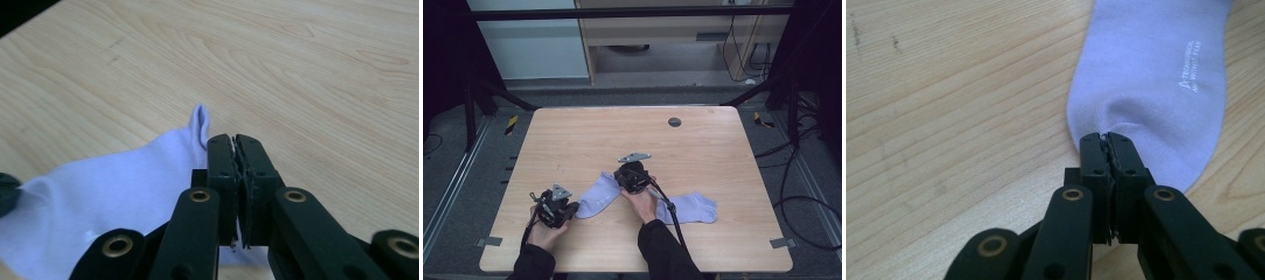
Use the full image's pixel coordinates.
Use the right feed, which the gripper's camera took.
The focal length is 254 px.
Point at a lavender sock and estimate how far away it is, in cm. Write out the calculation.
Pixel: (1157, 75)
Endpoints: (1071, 88), (1225, 96)
Span in the image = √((1225 − 1071)² + (96 − 88)²) = 154 px
True span ≈ 8.4 cm
Depth = focal length × true span / span in the image = 254 × 8.4 / 154 = 13.9 cm
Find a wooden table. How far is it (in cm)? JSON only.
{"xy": [946, 88], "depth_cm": 14.2}
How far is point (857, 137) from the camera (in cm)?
13.0
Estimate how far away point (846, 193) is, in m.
0.12
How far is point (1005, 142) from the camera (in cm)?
12.9
